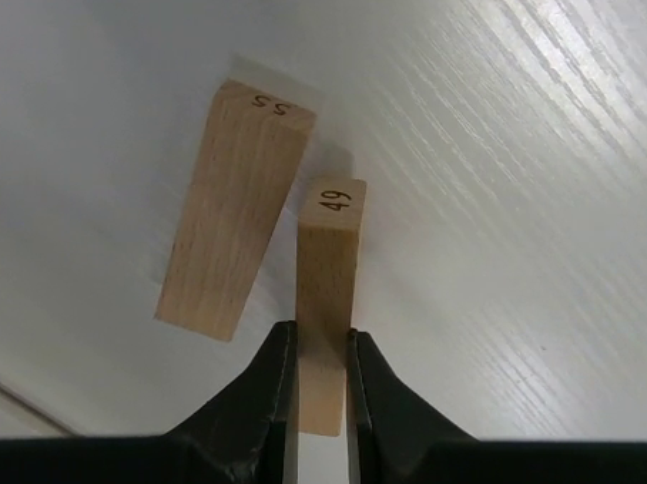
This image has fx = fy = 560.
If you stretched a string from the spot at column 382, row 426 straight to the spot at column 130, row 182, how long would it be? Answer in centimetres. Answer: 11.2
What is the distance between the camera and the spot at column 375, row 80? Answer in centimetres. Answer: 13.9
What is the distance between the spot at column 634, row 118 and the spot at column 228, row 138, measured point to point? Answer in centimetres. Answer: 10.1
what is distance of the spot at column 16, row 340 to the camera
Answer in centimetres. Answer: 20.0
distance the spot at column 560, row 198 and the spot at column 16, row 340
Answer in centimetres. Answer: 18.7
